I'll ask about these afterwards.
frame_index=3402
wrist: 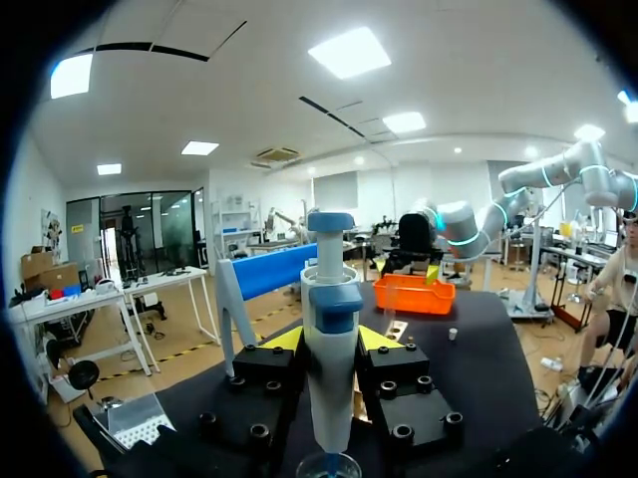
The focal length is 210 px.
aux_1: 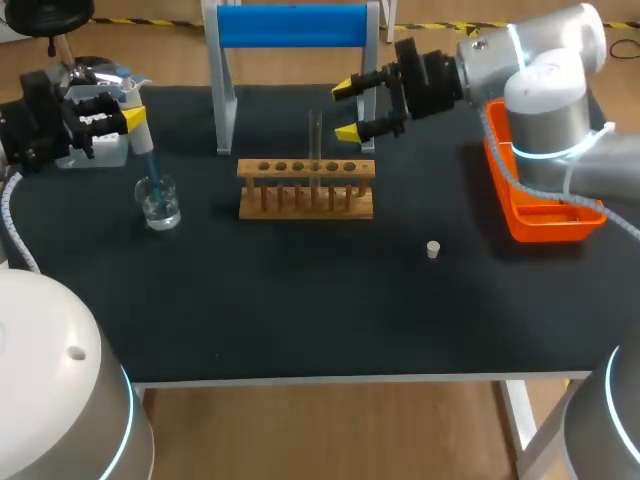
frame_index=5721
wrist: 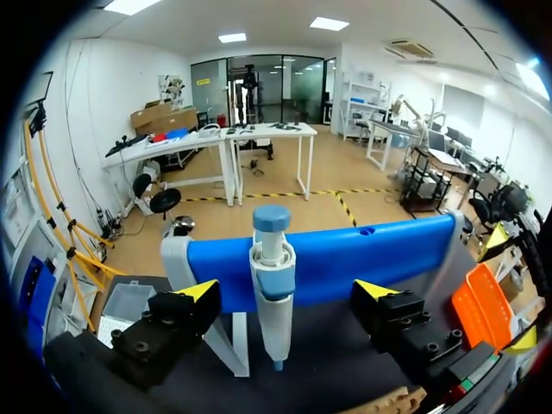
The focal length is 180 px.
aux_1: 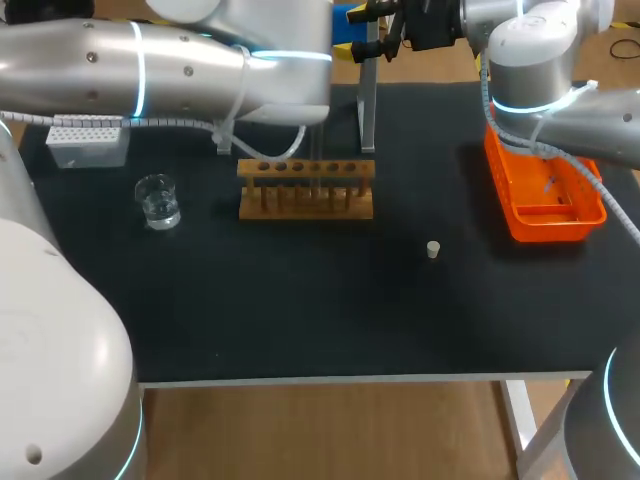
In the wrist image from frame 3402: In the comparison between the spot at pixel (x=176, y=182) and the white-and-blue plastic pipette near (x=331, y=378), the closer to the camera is the white-and-blue plastic pipette near (x=331, y=378).
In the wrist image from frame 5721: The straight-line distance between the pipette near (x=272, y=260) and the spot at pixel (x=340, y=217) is 1.75 m.
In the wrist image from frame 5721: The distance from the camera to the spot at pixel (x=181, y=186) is 2.24 m.
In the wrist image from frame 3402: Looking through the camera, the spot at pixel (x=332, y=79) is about 1.72 m away.
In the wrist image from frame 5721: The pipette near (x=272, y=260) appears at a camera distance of 0.10 m.
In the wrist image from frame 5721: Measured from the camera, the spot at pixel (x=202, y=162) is 2.81 m away.
